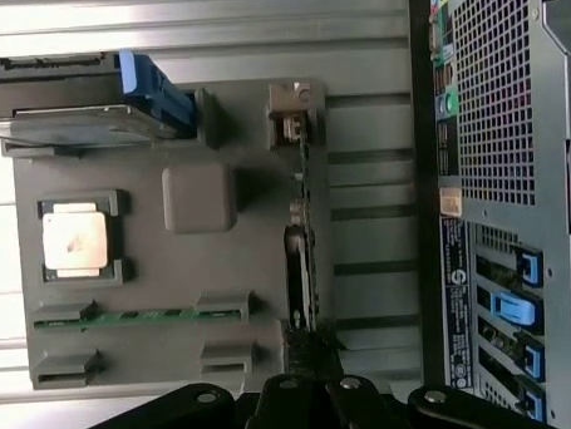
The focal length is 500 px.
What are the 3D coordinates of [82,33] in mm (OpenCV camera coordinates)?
(-143, -128, 342)

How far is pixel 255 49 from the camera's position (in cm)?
34.4

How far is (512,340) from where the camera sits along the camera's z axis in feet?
0.769

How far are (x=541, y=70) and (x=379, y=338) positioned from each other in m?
0.223

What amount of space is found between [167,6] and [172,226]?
0.675ft

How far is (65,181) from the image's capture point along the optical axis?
13.41 inches

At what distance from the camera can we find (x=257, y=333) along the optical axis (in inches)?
13.79

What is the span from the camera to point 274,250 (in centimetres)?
34.9

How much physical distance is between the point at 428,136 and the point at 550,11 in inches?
5.61

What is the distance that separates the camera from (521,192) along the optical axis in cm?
22.2

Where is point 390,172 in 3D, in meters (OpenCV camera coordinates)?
(0.075, -0.030, 0.351)

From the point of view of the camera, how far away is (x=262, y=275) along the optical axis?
35.0 centimetres

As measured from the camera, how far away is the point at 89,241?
32.9 centimetres

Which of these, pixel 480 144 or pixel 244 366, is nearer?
pixel 480 144

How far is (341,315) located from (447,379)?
0.084 metres

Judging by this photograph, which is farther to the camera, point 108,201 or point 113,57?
point 108,201

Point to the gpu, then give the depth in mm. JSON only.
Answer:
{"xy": [301, 251], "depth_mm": 273}
